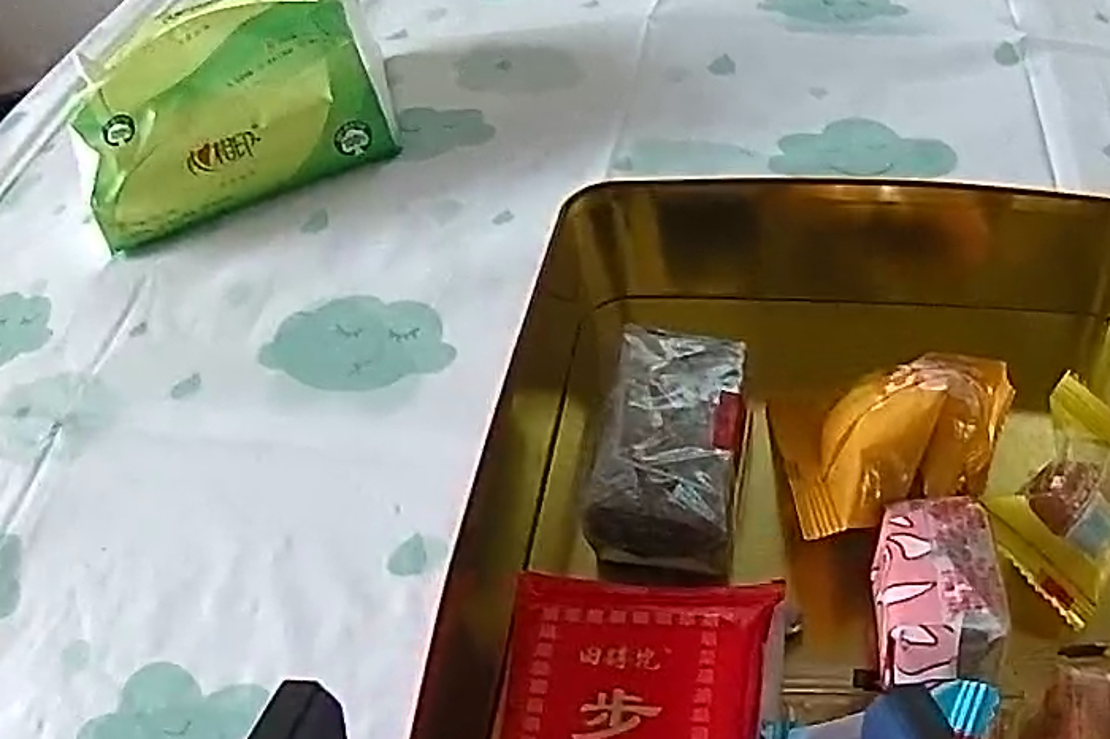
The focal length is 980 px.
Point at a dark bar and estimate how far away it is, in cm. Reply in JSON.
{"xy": [673, 451], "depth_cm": 24.1}
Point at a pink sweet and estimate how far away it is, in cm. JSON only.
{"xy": [942, 593], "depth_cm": 19.0}
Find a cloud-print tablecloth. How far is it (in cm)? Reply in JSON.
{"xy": [7, 546], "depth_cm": 29.4}
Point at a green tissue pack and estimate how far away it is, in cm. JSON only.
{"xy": [237, 110], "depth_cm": 35.6}
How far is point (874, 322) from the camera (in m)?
0.293
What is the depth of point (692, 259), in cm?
28.9
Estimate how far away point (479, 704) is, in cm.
20.6
